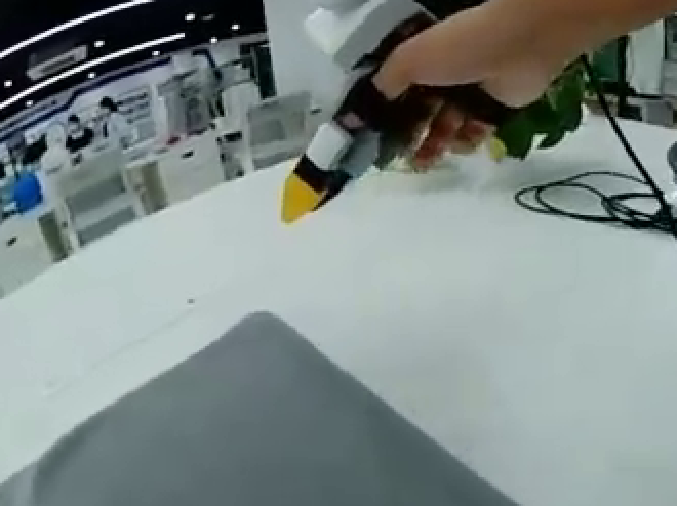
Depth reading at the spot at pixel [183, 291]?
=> 53.9 centimetres.
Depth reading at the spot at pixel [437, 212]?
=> 62.1 centimetres.
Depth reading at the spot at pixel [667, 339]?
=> 28.2 centimetres.
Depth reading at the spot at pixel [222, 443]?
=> 28.3 centimetres.
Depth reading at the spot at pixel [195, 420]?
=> 31.1 centimetres.
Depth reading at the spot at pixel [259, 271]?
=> 53.9 centimetres.
